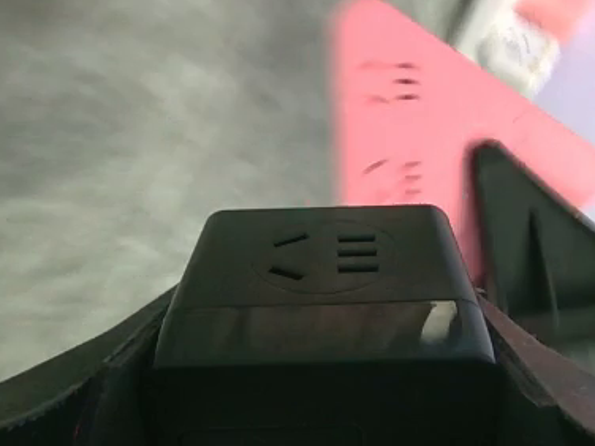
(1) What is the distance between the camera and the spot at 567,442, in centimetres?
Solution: 6.6
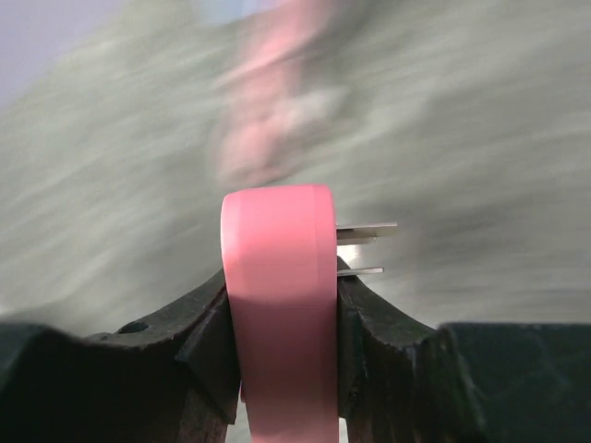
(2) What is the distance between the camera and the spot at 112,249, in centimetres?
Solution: 42.1
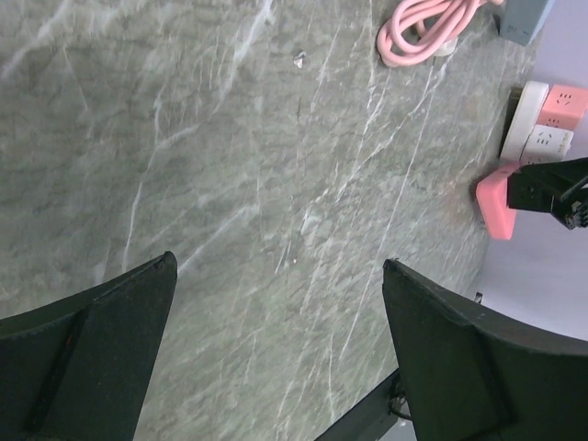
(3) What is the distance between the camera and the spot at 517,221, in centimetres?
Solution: 73.3
